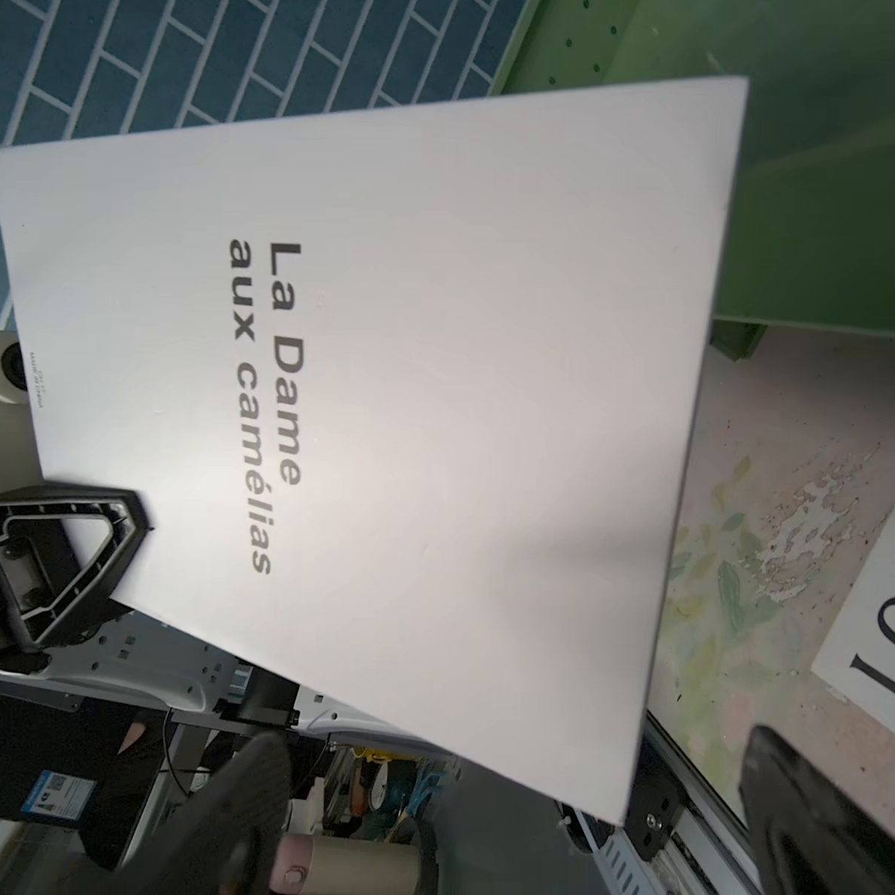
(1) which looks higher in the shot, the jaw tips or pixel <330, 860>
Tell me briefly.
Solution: In the shot, the jaw tips appear higher than pixel <330, 860>.
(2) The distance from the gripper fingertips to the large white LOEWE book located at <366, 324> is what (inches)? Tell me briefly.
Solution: 4.1 in from the fingertips.
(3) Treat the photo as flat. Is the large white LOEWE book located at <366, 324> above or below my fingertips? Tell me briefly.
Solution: In the photo, the large white LOEWE book located at <366, 324> is above the fingertips.
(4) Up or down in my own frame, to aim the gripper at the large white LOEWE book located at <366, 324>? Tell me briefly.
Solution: Shift up.
